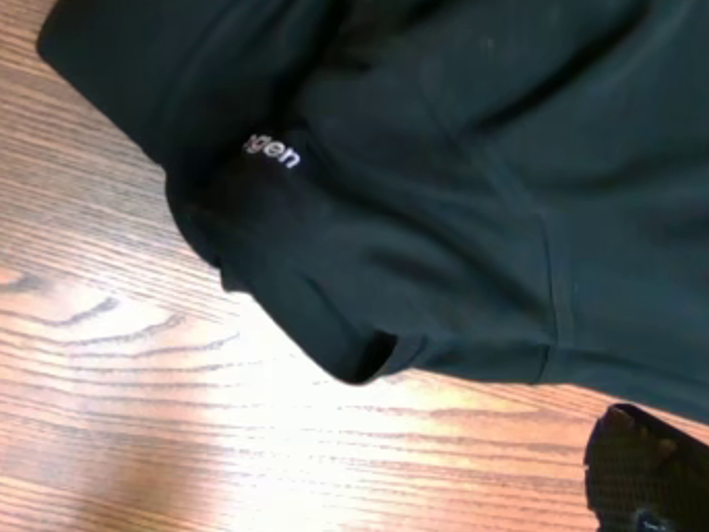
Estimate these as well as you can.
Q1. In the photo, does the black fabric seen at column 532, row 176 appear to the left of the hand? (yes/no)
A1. no

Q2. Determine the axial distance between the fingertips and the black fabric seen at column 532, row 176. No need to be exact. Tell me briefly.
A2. 18 cm more.

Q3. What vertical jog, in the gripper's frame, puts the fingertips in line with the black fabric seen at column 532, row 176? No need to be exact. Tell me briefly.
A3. Move the gripper 4 cm down.

